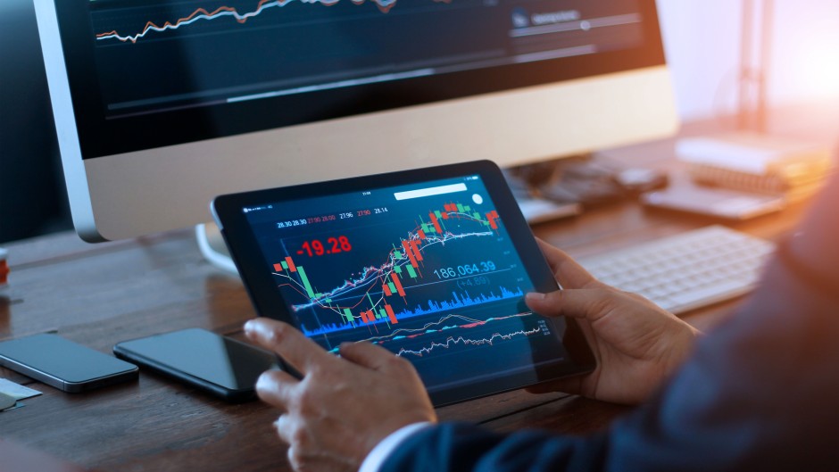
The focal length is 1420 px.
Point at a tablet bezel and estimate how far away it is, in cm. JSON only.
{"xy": [393, 179], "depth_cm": 119.7}
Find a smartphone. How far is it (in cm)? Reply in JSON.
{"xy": [203, 360], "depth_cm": 123.1}
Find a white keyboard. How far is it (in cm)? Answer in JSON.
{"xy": [686, 267], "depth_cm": 143.1}
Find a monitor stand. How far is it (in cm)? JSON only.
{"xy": [214, 247], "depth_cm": 155.1}
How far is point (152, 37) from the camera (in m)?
1.315
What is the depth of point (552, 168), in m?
1.744
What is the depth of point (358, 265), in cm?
114.5
